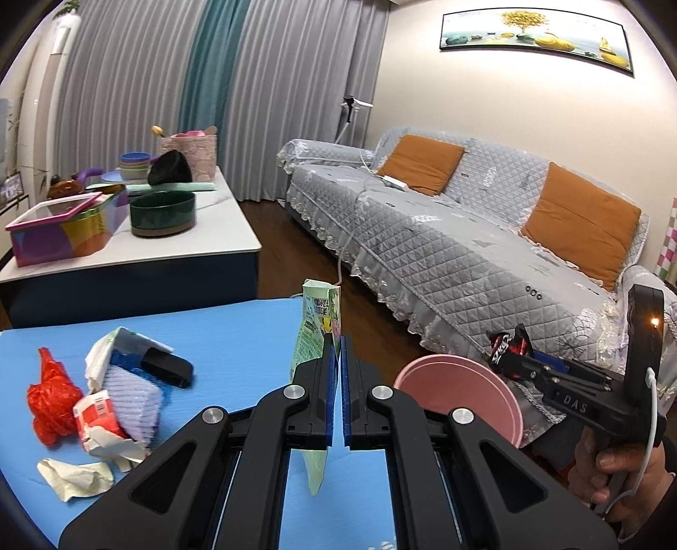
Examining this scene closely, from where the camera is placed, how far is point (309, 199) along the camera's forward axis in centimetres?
144.8

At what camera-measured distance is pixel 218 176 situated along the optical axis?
0.958 meters

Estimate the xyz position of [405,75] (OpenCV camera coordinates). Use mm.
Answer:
(569, -1721, 1692)

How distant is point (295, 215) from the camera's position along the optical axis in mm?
1702

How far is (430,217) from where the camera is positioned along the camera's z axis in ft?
2.747

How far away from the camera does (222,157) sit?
1809 mm

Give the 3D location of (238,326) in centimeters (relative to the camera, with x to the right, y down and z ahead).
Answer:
(-15.7, 8.0, 38.3)

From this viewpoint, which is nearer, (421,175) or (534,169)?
(534,169)

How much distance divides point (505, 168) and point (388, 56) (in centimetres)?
175.9

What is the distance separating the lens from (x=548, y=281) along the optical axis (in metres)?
0.520

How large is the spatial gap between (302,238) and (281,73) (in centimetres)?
148.8

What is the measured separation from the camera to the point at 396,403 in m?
0.074

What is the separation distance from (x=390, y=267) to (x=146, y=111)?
209.8 centimetres

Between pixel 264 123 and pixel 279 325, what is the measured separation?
6.656 feet

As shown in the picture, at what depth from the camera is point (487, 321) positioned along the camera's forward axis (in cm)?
59.4

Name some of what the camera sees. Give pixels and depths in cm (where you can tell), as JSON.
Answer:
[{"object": "red plastic bag", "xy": [52, 395]}, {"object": "blue table", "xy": [237, 334], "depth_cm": 36.8}, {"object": "torn carton", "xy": [100, 413]}, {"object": "green packet", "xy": [317, 328], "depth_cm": 11.8}]

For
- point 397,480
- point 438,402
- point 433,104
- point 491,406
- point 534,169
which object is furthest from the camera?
point 433,104

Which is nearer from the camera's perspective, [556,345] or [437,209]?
[556,345]
